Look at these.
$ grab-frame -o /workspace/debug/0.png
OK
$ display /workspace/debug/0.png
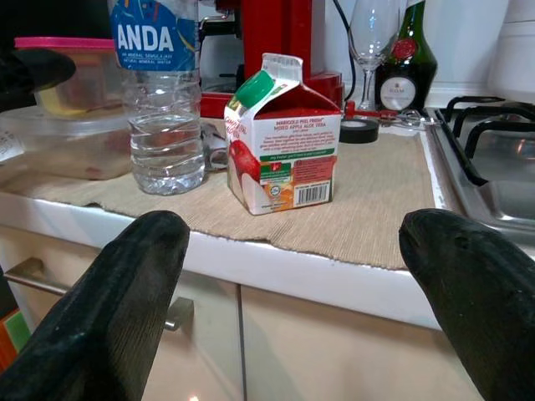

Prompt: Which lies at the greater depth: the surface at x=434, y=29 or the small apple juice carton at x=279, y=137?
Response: The surface at x=434, y=29.

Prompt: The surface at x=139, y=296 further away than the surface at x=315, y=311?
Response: No.

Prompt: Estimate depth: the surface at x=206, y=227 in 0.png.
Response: About 23.6 centimeters.

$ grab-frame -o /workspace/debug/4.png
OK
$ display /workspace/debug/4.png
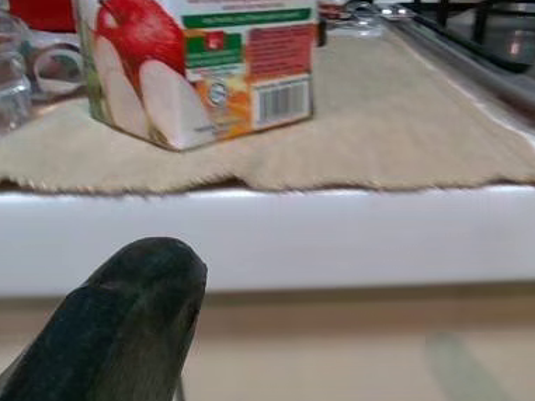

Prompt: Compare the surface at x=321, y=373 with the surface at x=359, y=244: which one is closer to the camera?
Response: The surface at x=359, y=244.

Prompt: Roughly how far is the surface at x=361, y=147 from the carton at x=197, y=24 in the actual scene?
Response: About 7.0 centimeters.

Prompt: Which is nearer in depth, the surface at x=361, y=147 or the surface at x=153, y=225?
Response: The surface at x=153, y=225.

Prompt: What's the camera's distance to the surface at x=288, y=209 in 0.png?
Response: About 25.5 centimeters.

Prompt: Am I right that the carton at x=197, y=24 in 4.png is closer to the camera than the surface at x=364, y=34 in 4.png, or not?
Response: Yes.

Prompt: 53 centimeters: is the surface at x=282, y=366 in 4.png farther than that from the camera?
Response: No.

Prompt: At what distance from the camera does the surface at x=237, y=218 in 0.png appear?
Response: About 24.6 centimeters.

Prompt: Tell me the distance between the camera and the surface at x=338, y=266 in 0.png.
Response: About 20.0 centimeters.

